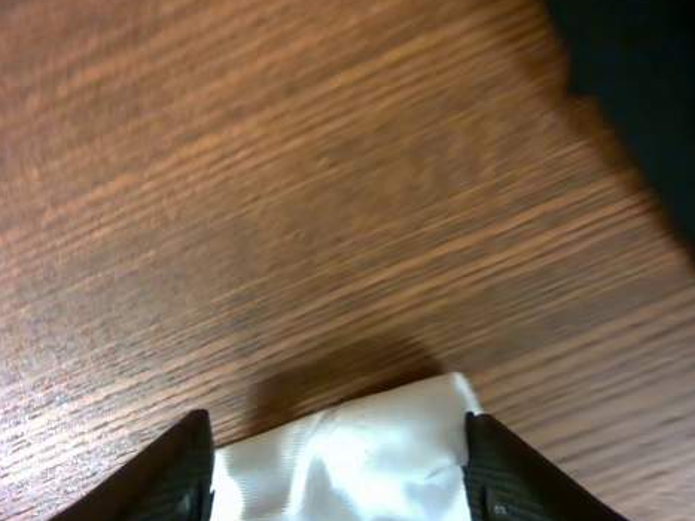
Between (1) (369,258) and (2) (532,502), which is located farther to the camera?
(1) (369,258)

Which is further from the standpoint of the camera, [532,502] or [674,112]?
[674,112]

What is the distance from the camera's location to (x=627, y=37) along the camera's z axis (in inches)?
3.77

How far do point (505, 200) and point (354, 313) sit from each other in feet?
0.136

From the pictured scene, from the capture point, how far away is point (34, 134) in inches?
4.52

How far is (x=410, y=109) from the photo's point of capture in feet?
0.356

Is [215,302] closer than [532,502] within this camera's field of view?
No

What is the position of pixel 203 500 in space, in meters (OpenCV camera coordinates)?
(-0.026, 0.044, 0.088)

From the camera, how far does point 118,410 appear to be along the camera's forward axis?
4.33 inches

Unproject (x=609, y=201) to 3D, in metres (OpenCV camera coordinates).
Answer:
(0.057, -0.013, 0.104)

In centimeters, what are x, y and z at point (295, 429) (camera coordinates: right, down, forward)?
(-1.1, 3.7, 10.5)

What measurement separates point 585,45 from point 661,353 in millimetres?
66

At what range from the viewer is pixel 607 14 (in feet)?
0.315

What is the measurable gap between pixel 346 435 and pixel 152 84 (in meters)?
0.092

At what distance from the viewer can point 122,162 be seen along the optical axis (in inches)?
4.44

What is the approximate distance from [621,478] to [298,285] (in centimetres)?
8.0

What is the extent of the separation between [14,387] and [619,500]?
13.8cm

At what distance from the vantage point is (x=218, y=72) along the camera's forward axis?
11.2 centimetres

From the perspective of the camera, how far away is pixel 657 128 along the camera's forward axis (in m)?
0.098

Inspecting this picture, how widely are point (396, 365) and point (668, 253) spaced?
0.063 m

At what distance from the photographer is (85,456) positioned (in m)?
0.110
